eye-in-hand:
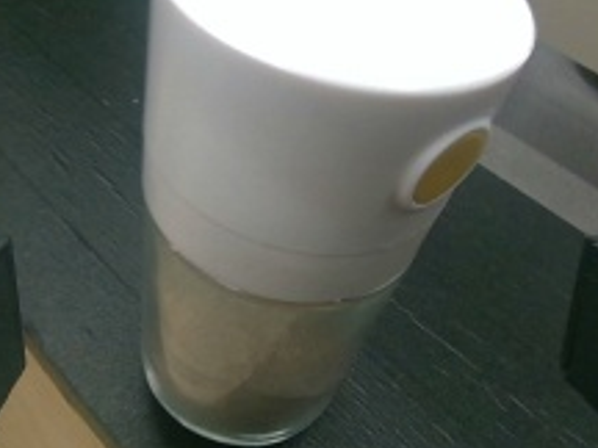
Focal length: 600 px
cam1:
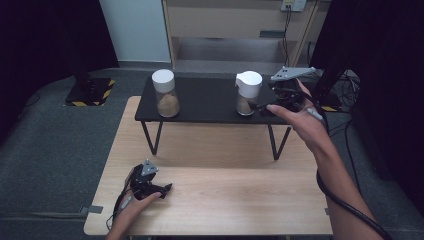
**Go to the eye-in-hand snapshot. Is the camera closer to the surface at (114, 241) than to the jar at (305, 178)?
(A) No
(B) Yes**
A

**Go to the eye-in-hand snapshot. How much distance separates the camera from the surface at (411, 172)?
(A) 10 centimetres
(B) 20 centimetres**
A

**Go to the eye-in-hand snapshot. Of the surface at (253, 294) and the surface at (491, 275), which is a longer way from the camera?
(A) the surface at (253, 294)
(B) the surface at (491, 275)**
B

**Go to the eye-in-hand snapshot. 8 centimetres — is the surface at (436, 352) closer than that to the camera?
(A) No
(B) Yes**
A

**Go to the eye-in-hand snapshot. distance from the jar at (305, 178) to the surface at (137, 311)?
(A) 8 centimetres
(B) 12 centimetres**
B

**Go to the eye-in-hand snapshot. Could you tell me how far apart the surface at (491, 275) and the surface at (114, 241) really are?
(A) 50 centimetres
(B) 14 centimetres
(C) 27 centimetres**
B

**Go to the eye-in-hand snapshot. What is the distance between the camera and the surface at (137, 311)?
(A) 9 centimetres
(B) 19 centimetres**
B

